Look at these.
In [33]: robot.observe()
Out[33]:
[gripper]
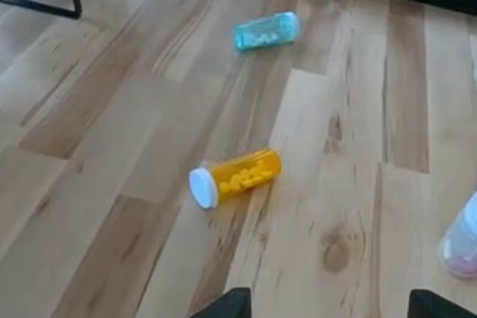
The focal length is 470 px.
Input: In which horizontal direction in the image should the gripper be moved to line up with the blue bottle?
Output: left
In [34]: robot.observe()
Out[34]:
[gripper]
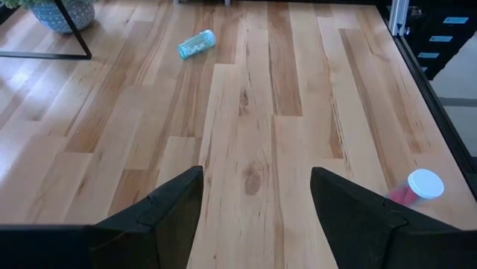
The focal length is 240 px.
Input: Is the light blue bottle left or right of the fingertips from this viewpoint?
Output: left
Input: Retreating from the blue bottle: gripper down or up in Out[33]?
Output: down
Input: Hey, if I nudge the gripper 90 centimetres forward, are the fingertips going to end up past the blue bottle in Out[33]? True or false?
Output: true
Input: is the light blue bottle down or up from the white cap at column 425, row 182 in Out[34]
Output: up
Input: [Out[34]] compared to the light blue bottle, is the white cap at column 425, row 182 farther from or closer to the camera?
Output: closer
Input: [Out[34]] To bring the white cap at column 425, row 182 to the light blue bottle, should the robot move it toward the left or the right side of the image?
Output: left
